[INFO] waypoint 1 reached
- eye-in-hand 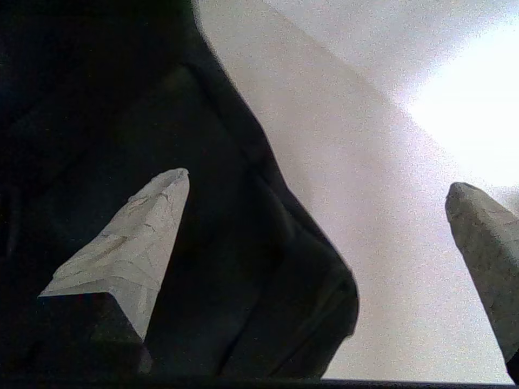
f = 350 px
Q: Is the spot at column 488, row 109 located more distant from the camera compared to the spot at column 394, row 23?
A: Yes
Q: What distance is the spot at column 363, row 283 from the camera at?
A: Approx. 32.0 cm
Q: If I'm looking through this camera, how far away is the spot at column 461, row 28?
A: Approx. 36.0 cm
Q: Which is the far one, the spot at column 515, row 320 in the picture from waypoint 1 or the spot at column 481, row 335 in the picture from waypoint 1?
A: The spot at column 481, row 335 in the picture from waypoint 1
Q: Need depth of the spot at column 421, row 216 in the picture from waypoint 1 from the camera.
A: Approx. 40.0 cm
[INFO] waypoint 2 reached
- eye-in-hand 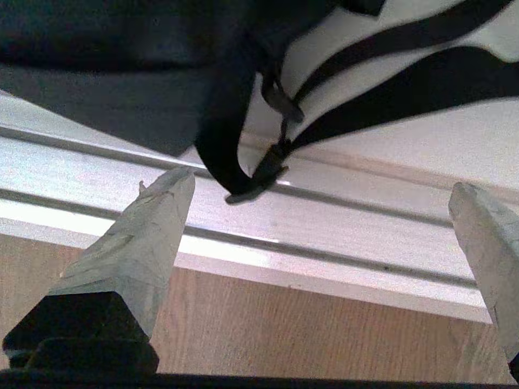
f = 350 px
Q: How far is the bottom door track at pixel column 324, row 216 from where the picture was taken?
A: Approx. 23.9 cm
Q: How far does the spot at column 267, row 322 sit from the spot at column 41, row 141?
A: Approx. 23.3 cm
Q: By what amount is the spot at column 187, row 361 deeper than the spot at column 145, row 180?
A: Approx. 10.7 cm
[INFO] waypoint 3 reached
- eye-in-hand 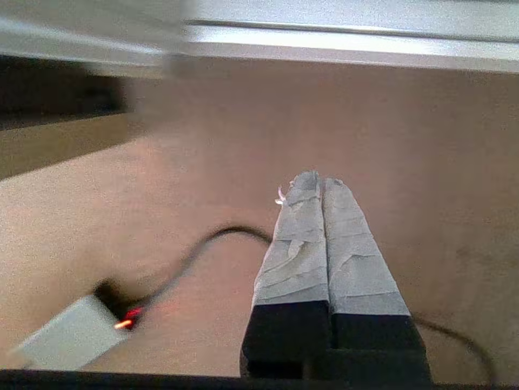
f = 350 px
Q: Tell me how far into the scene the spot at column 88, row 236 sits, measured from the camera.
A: Approx. 61.6 cm
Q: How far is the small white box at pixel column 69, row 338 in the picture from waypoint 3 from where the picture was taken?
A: Approx. 61.8 cm
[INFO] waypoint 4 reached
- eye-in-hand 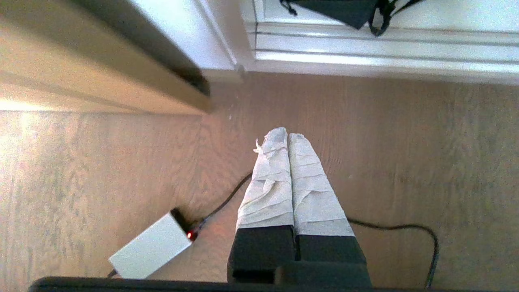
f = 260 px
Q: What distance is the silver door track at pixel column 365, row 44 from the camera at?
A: Approx. 62.8 cm
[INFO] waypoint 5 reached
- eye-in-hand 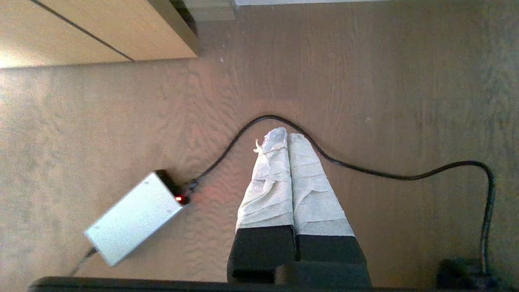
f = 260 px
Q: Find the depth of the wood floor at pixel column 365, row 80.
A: Approx. 58.3 cm
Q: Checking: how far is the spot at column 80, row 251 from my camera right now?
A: Approx. 63.3 cm
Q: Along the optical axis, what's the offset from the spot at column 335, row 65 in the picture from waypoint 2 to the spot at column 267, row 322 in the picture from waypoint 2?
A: Approx. 11.3 cm
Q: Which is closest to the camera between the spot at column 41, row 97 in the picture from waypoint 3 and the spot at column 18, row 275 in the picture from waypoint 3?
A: The spot at column 41, row 97 in the picture from waypoint 3
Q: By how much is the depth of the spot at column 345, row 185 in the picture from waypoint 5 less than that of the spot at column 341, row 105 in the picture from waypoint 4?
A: 12.0 cm
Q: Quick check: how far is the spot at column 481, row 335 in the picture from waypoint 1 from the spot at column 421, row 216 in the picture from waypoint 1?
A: Approx. 15.1 cm
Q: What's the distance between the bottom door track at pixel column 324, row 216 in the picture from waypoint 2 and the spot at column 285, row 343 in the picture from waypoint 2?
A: Approx. 16.2 cm
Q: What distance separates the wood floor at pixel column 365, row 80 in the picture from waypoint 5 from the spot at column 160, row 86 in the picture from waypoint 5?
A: Approx. 47.2 cm
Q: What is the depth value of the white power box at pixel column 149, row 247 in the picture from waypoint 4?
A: Approx. 67.3 cm
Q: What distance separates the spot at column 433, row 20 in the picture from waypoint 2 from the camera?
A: Approx. 20.4 cm
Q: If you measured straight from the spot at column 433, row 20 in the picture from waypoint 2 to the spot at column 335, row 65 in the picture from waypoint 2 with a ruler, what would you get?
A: Approx. 6.4 cm
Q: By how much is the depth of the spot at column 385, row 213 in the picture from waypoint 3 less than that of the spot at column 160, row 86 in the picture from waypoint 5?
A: 8.4 cm
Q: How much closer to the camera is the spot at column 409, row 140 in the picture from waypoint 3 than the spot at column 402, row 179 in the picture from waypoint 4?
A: 18.9 cm
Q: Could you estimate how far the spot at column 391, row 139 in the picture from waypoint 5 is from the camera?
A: Approx. 57.6 cm
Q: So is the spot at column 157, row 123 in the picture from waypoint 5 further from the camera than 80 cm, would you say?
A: No
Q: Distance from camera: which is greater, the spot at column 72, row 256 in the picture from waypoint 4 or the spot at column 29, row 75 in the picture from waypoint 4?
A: The spot at column 72, row 256 in the picture from waypoint 4
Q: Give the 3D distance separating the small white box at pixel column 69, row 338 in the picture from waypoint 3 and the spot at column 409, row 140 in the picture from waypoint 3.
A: Approx. 64.7 cm
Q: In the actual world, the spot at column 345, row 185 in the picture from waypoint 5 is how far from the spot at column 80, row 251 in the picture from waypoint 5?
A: Approx. 64.9 cm
